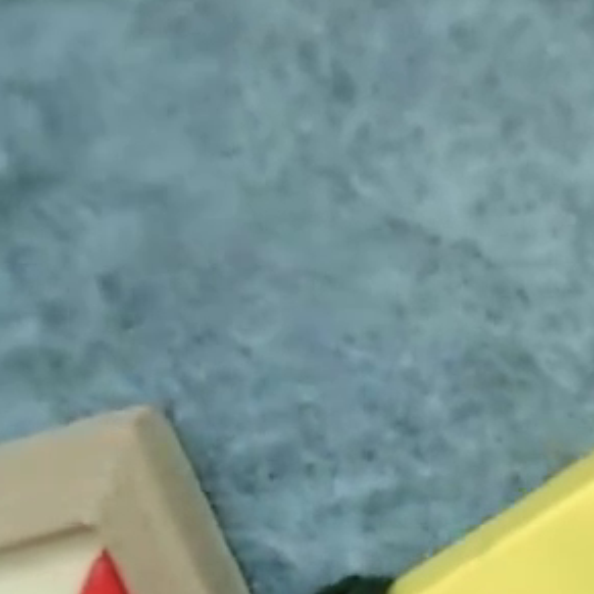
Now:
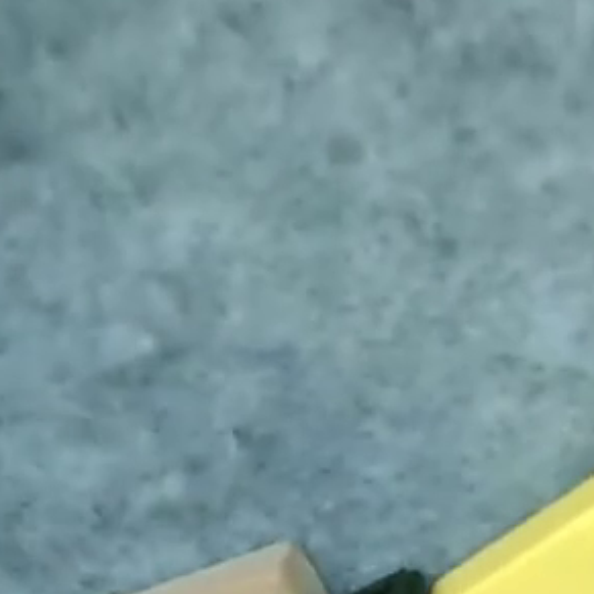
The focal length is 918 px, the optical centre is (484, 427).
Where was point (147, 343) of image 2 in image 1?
[3, 162]
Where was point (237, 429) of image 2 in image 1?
[103, 278]
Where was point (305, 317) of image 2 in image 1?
[184, 156]
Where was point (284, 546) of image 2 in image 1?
[143, 409]
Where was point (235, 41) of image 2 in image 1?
out of view
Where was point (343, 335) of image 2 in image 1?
[226, 182]
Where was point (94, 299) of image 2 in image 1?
out of view
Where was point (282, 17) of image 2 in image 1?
out of view
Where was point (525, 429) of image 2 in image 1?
[419, 311]
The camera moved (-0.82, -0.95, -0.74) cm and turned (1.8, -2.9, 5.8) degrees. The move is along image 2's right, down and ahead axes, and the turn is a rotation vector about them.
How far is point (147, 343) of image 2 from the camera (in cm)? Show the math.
In image 1: (3, 162)
Lens distortion: small
Without the rotation = (3, 162) rotated by (-1.8, 2.9, -5.8) degrees = (42, 245)
Disparity in x = 42 - 147 = -105 px
Pixels from centre = 42 - 484 = -442 px
Depth = (focal length * move right - pixels from centre * move ahead) / disparity = (918 * (-0.82) - (-442) * (-0.74)) / (-105) = (-752.76 - 327.08) / (-105) = -1079.84 / (-105) = 10.3 cm
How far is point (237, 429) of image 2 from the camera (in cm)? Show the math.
In image 1: (103, 278)
Lens distortion: small
Without the rotation = (103, 278) rotated by (-1.8, 2.9, -5.8) degrees = (146, 346)
Disparity in x = 146 - 237 = -91 px
Pixels from centre = 146 - 484 = -338 px
Depth = (focal length * move right - pixels from centre * move ahead) / disparity = (918 * (-0.82) - (-338) * (-0.74)) / (-91) = (-752.76 - 250.12) / (-91) = -1002.88 / (-91) = 11.0 cm
